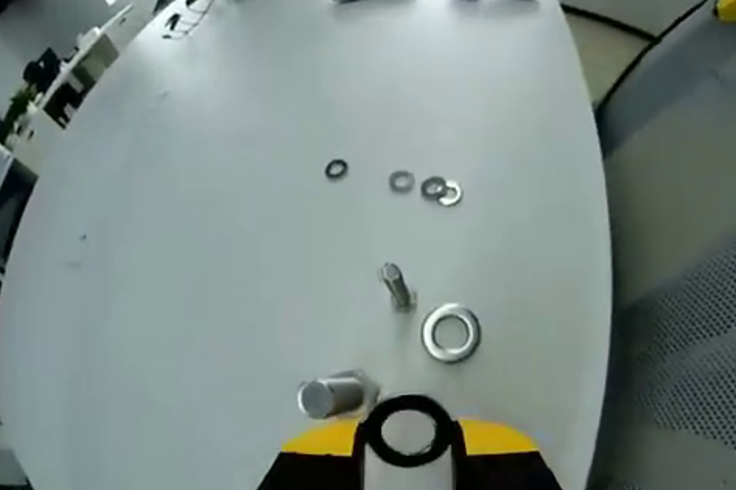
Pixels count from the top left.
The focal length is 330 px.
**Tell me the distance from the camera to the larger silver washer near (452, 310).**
The larger silver washer near (452, 310) sits about 208 mm away.

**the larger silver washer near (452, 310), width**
Around 36 mm across.

